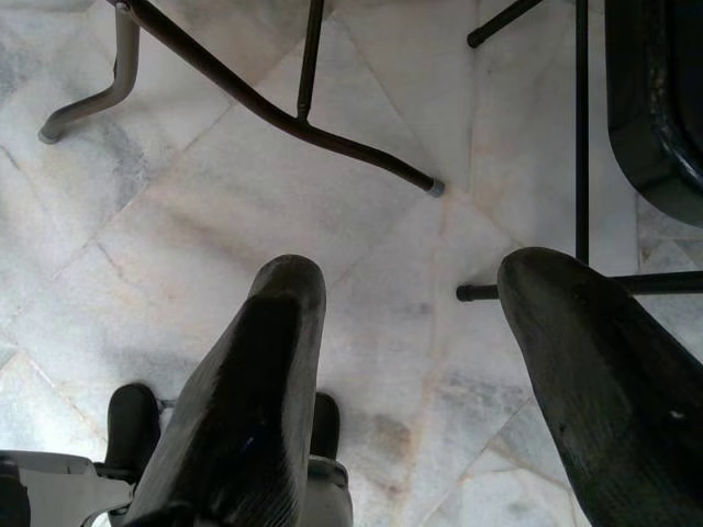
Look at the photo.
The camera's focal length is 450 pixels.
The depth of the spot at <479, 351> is 62.0 cm.
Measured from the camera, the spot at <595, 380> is 6.6 cm away.
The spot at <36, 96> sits 69.3 cm from the camera.
